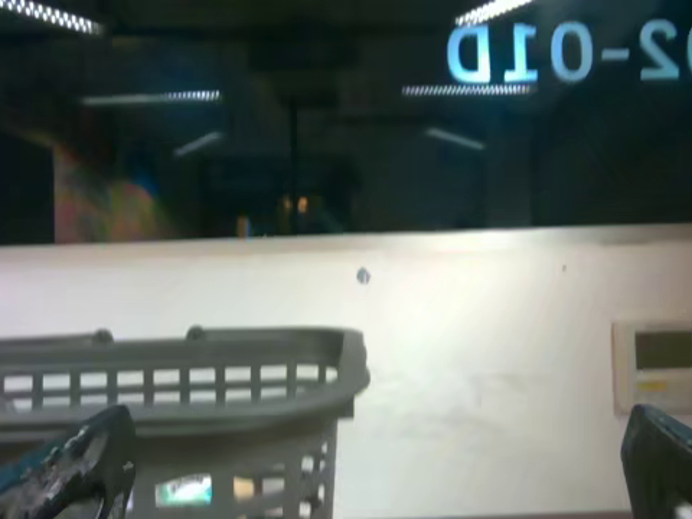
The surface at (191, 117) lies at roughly 74.2cm from the camera.
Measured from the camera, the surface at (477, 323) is 63.0cm away.
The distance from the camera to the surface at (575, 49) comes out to 66.2cm.
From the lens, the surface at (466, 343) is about 63.0cm away.
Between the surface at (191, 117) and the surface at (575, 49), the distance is 59.1cm.
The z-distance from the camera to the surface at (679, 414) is 60.0cm.
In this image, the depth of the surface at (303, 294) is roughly 64.8cm.
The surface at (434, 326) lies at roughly 63.4cm from the camera.
